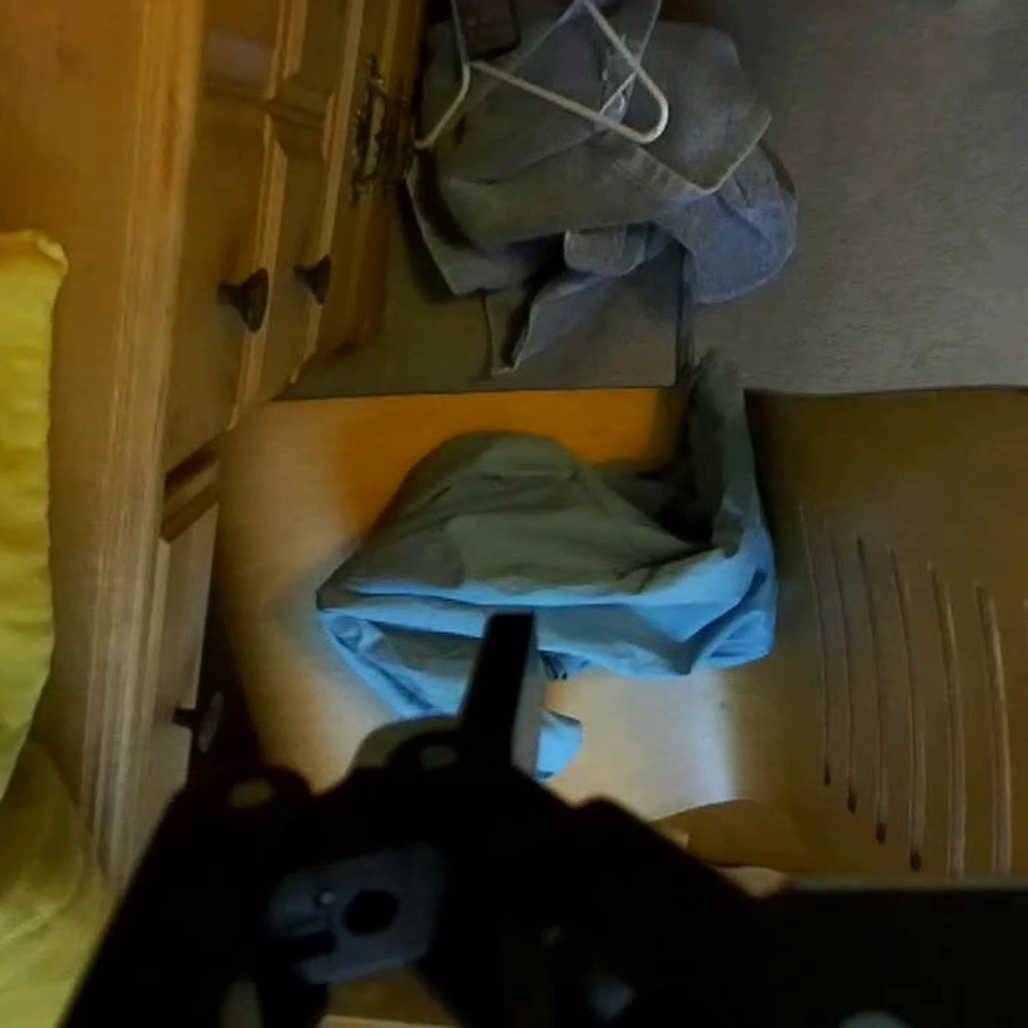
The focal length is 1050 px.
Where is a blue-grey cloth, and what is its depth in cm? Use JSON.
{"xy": [626, 551], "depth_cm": 69.7}
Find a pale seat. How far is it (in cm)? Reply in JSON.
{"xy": [885, 754], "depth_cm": 65.5}
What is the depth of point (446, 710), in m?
0.732
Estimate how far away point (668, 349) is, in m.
1.145
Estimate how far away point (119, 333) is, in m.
0.394
